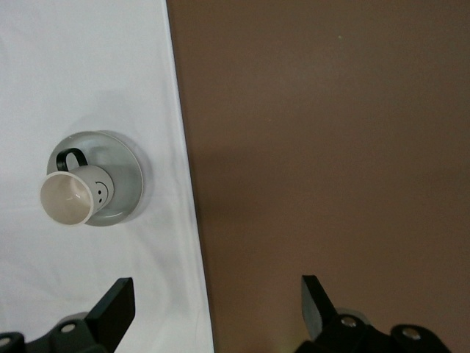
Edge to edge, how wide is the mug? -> ~3.6 inches
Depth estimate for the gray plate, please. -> ~20.8 inches
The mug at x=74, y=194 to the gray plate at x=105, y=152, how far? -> ~4.2 inches
